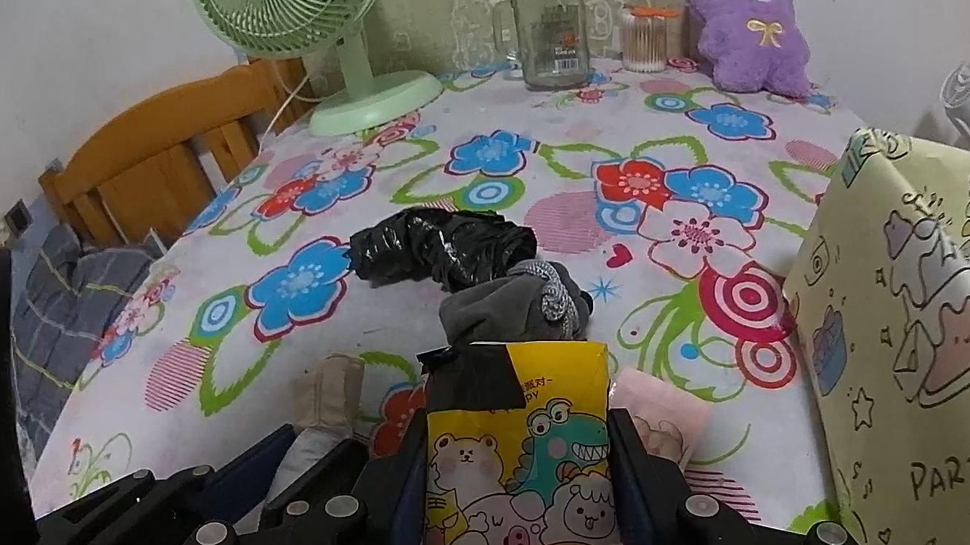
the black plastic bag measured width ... 1.4 in
